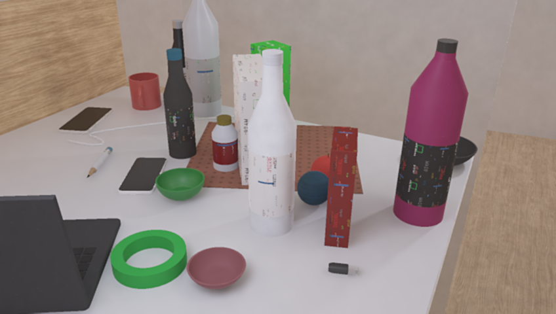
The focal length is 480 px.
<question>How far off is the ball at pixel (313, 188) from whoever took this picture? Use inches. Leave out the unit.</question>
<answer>33.0</answer>
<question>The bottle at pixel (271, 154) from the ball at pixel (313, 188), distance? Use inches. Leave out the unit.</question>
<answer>5.9</answer>
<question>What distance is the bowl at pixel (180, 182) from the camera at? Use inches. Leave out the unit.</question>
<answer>36.3</answer>
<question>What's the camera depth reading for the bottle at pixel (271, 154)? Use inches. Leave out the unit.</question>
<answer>28.4</answer>
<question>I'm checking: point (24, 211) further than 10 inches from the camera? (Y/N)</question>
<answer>Y.</answer>
